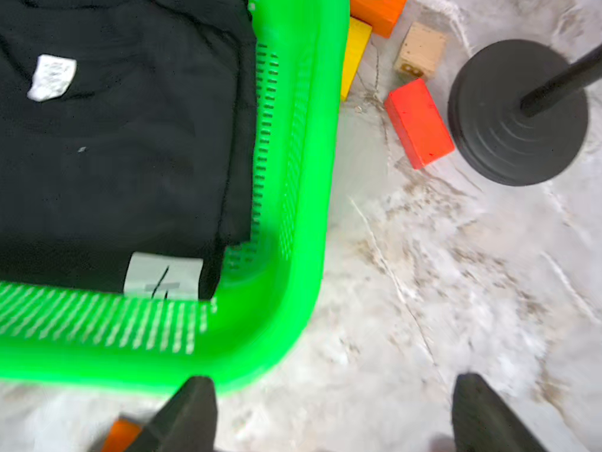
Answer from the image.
Operator: What is the fingertip distance to the black folded t-shirt at (35, 134)?
A. 11 inches
B. 4 inches
C. 7 inches
Robot: A. 11 inches
